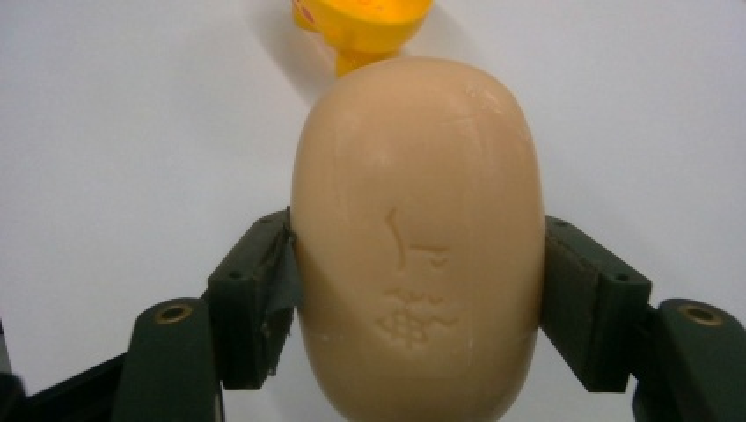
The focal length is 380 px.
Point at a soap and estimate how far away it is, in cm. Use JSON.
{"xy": [417, 208], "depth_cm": 7.5}
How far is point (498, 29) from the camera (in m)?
0.279
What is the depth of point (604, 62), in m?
0.270
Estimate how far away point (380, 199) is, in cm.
7.6
